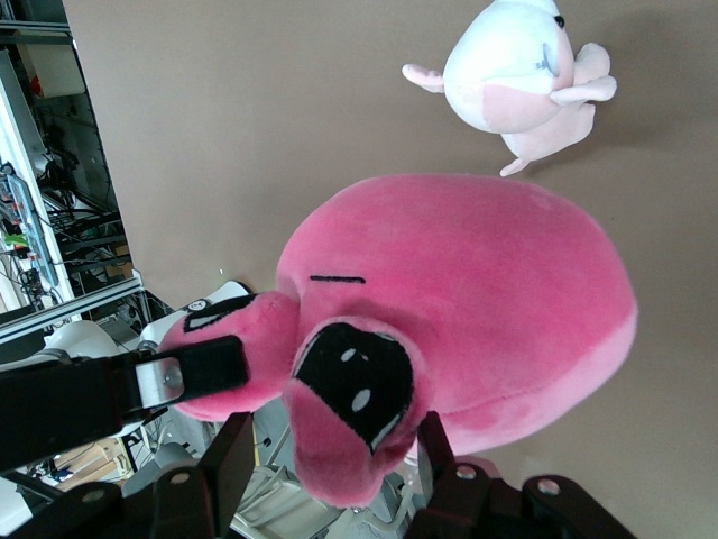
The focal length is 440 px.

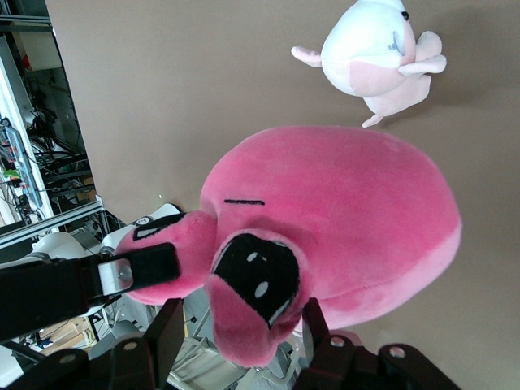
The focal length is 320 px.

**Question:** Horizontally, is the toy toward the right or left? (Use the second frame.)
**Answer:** Right.

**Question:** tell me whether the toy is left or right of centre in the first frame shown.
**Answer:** Right.

